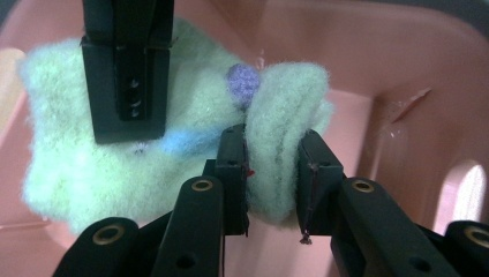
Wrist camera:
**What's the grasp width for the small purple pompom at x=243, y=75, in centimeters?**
About 1.2 cm.

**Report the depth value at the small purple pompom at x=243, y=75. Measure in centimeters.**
About 10.1 cm.

